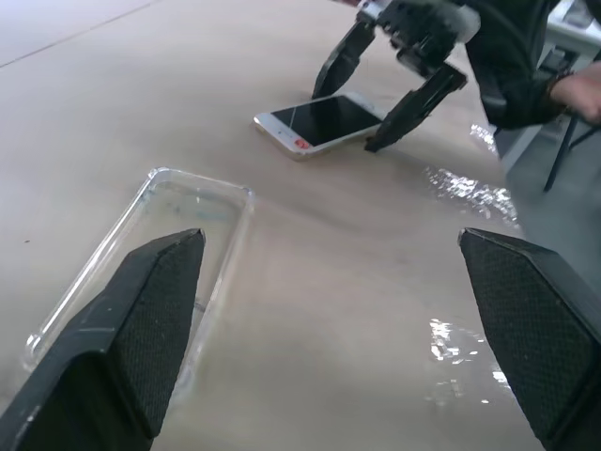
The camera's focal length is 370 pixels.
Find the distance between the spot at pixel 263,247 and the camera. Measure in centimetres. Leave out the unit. 18.8
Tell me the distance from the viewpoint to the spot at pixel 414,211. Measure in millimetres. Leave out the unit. 236
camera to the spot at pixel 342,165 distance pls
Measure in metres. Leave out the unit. 0.258
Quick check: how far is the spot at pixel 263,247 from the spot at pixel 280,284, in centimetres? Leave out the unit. 2.3
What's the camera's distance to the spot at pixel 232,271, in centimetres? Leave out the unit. 17.4
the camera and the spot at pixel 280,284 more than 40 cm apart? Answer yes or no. no
